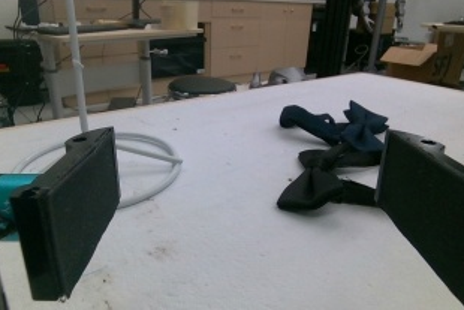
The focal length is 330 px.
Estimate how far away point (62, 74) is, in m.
1.684
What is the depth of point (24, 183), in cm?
7.5
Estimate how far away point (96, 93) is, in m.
2.461
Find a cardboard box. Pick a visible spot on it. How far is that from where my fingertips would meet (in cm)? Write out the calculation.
Where the fingertips would meet: at (243, 151), depth ≈ 11.4 cm
Cardboard box: at (425, 63), depth ≈ 201.7 cm
Forward = object depth - fingertip depth = 201.7 - 11.4 = 190.3 cm
Right of the fingertips ≈ 130.2 cm
Down from the fingertips ≈ -42.3 cm
Total distance = sqrt(forward^2 + right^2 + down^2) = sqrt(190.3^2 + 130.2^2 + (-42.3)^2) = 234.4 cm
